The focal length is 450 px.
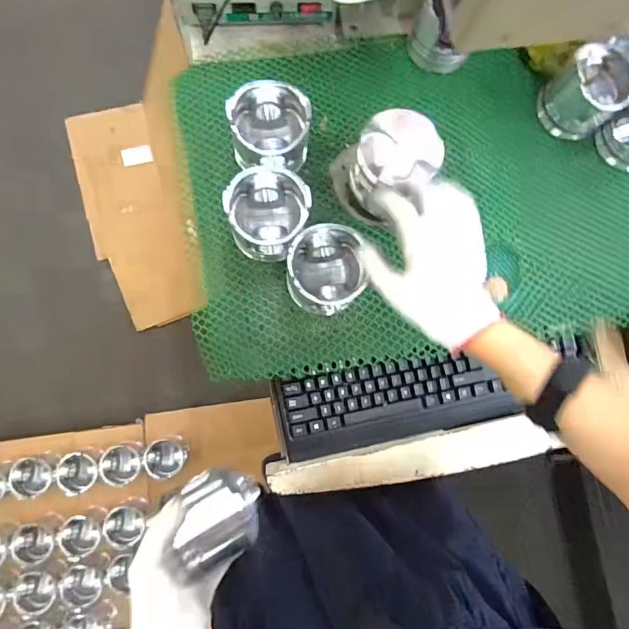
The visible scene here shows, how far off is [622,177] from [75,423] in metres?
1.581

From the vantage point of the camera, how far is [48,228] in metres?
1.420

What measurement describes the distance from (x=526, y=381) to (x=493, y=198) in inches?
12.13

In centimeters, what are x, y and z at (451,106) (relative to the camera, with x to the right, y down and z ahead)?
(18.7, -28.3, 62.2)

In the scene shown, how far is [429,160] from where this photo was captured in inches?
18.95

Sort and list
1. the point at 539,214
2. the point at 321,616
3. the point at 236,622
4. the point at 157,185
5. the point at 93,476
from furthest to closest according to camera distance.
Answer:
the point at 157,185, the point at 93,476, the point at 539,214, the point at 236,622, the point at 321,616

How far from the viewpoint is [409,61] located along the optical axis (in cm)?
64.0

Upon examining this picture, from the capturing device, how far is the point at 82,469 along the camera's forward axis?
3.490ft

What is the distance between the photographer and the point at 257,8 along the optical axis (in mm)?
601

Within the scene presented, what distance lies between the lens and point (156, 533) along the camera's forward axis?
41.3 cm

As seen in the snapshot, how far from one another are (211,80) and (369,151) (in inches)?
10.28

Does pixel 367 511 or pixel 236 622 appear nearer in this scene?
pixel 236 622

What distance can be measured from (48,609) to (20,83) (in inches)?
69.98

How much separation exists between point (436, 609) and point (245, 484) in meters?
0.226

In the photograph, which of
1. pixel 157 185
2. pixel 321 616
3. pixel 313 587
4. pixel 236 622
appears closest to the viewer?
pixel 321 616

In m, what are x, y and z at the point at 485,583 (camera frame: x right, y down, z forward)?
(0.182, 0.286, 0.480)

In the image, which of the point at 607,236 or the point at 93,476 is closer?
the point at 607,236

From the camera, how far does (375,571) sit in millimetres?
476

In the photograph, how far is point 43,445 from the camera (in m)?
1.147

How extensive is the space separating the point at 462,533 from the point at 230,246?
47.0 cm

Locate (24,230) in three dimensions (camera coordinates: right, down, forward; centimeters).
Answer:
(-88.0, -25.3, 137.9)

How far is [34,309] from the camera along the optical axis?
1.427m

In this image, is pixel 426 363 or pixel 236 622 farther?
pixel 426 363
